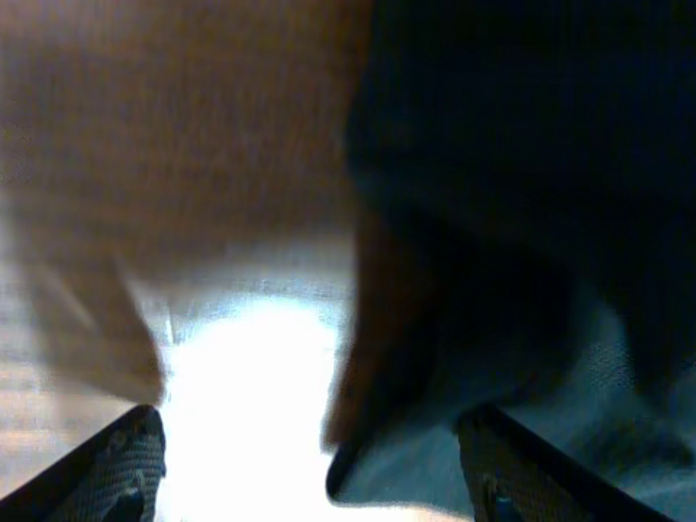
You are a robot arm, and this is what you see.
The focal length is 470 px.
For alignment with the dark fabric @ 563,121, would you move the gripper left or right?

right

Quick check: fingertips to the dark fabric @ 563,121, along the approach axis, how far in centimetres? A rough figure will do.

2 centimetres

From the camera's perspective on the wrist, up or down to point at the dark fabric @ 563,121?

up

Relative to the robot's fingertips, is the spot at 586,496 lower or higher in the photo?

lower

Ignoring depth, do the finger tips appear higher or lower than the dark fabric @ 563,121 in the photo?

lower

